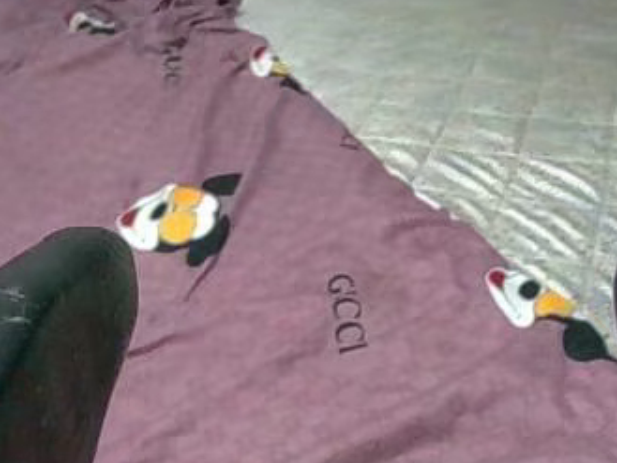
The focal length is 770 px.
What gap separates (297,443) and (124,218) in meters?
0.311

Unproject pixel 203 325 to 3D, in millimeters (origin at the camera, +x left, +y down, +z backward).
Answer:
(80, 72, -584)

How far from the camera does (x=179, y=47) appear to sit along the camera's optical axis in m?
0.979

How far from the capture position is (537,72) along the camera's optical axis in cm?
97.2

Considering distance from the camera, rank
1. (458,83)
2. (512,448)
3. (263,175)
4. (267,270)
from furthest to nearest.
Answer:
(458,83) → (263,175) → (267,270) → (512,448)

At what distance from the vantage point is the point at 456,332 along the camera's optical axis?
55.2cm

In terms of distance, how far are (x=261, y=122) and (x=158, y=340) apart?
0.325m

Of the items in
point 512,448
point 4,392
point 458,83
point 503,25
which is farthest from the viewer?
point 503,25

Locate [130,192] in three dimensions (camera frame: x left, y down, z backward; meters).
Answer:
(0.170, -0.038, -0.731)

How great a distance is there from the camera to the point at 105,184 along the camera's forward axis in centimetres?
74.5

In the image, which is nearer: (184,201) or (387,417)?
(387,417)

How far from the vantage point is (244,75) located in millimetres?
922

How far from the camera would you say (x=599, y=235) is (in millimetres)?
680

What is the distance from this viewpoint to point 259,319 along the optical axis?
581mm

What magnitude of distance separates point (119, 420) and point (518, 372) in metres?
0.269

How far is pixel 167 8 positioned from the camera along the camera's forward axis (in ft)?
3.455

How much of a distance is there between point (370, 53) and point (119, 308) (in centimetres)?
98.8

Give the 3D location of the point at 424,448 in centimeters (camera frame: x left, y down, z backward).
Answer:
(-7.2, 13.4, -46.7)

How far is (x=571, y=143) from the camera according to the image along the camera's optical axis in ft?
2.682

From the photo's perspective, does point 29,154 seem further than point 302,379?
Yes

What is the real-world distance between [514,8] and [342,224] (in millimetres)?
676

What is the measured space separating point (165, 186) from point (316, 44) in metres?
0.435

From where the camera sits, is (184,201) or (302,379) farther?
(184,201)
